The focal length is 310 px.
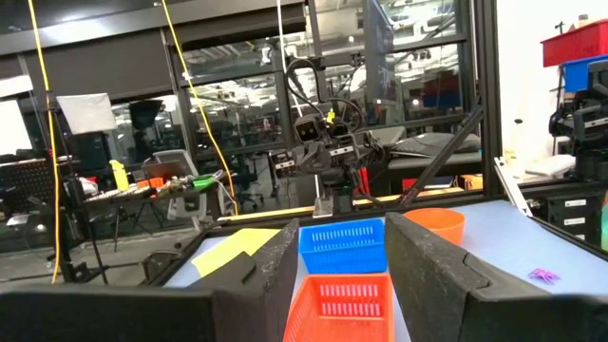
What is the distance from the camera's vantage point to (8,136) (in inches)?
124.75

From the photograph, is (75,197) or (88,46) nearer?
(75,197)

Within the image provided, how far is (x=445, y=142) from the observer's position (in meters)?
1.137

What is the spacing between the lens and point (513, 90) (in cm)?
264.4

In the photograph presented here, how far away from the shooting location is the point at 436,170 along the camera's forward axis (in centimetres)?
73.4

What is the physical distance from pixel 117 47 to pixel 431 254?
3875mm

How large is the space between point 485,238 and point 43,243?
434.5cm

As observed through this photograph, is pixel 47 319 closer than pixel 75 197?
Yes

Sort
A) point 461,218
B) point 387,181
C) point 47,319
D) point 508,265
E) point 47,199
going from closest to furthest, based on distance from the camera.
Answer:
point 47,319
point 508,265
point 461,218
point 387,181
point 47,199

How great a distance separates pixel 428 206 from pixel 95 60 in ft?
12.026

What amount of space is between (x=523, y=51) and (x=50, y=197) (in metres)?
3.728

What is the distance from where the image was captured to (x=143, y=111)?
3345 mm

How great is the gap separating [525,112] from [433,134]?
1.897 meters

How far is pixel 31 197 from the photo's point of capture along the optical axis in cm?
198.4

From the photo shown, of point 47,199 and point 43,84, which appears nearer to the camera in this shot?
point 47,199

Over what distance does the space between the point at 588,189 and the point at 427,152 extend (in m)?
0.440

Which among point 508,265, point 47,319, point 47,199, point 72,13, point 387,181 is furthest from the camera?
point 72,13

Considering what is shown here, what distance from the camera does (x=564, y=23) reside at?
2.384 metres

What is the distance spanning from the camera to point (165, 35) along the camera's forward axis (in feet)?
10.284

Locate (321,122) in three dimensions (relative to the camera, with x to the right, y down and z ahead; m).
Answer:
(0.030, -0.105, 0.623)

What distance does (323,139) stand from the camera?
2.080 feet

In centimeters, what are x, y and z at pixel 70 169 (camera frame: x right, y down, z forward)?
(-155.2, -2.8, 200.1)

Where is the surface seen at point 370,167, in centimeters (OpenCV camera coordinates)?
(22.7, -2.2, 110.7)
